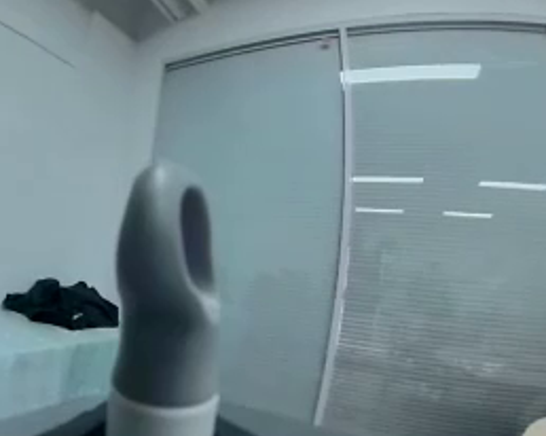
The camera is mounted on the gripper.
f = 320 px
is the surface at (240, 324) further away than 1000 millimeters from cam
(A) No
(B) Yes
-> B
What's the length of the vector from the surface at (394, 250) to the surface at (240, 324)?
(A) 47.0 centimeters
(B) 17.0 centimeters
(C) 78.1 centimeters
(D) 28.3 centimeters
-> C
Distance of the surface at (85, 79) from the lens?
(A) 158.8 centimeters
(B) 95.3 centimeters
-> A
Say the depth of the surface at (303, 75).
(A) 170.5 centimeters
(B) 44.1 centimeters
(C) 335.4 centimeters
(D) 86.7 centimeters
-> A
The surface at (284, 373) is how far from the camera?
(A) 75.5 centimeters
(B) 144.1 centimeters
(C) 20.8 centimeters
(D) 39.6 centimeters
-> B
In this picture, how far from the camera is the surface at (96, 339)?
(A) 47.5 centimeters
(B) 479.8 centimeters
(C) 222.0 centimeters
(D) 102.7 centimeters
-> D
